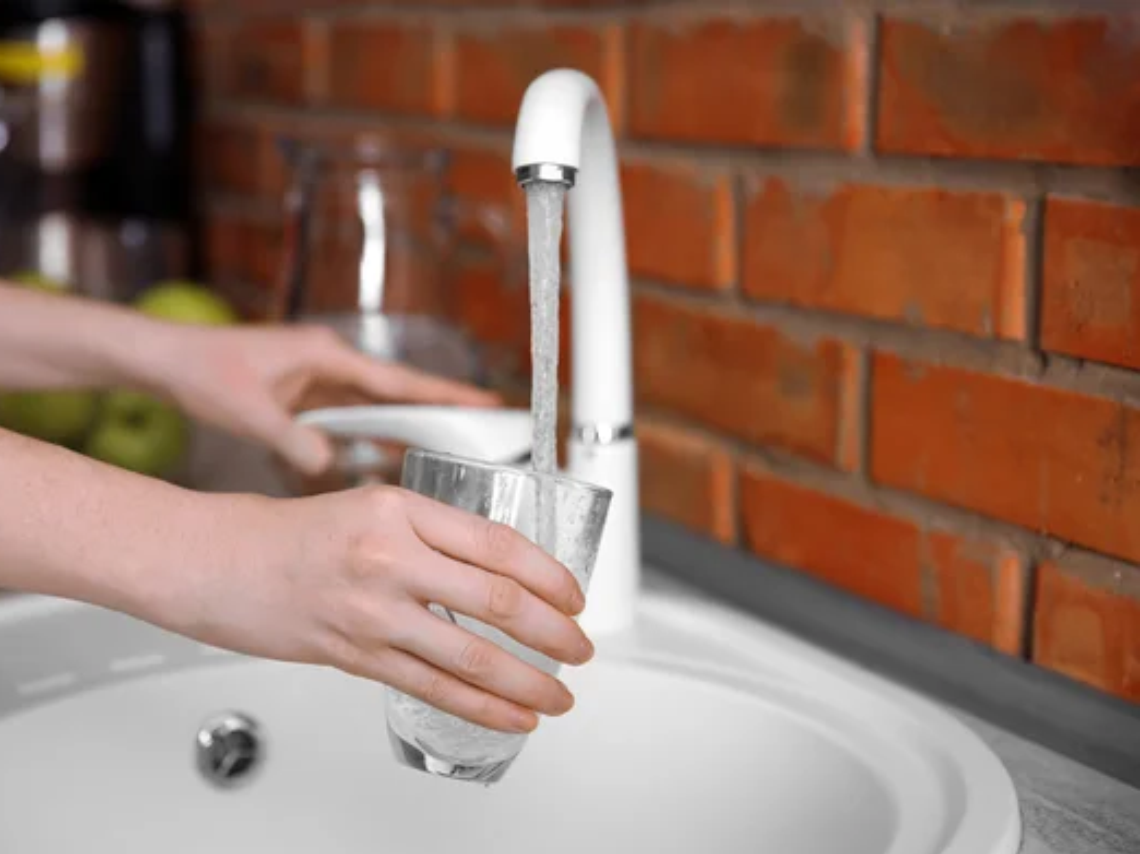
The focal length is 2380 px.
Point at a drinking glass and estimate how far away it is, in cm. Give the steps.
Location: (516, 512)
Opposite edges: (442, 774), (525, 468)
Size in pixels = √((525 - 442)² + (774 - 468)²) = 317 px
True size ≈ 13.6 cm
Depth = focal length × true size / size in pixels = 2380 × 13.6 / 317 = 102.1 cm
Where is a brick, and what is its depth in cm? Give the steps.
Location: (892, 254)
Opposite edges: (743, 234), (1025, 271)
Size in pixels = √((1025 - 743)² + (271 - 234)²) = 284 px
True size ≈ 14.5 cm
Depth = focal length × true size / size in pixels = 2380 × 14.5 / 284 = 121.5 cm
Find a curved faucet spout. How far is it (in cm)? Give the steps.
Location: (597, 315)
Opposite edges: (566, 70), (623, 625)
Size in pixels = √((623 - 566)² + (625 - 70)²) = 558 px
True size ≈ 27.9 cm
Depth = focal length × true size / size in pixels = 2380 × 27.9 / 558 = 119.0 cm
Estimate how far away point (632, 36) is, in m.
1.396
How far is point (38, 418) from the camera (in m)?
1.555
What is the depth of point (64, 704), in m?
1.195
